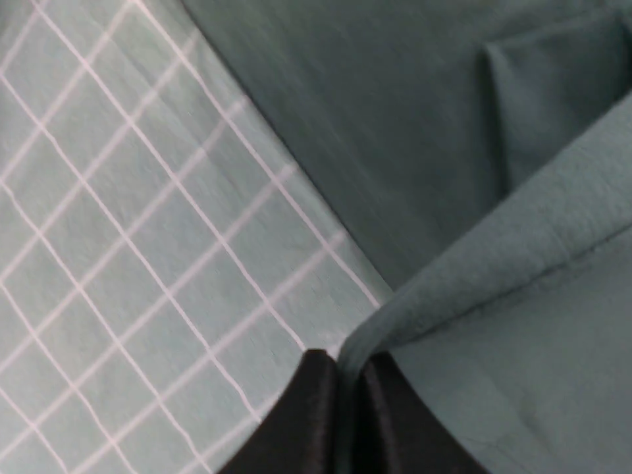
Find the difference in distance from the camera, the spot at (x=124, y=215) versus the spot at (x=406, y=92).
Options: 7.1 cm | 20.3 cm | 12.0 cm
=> 7.1 cm
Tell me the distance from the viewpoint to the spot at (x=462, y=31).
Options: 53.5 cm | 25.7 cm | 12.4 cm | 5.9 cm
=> 25.7 cm
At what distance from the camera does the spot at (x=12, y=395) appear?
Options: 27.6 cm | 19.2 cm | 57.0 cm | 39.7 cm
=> 39.7 cm
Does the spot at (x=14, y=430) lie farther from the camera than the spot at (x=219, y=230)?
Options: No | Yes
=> Yes
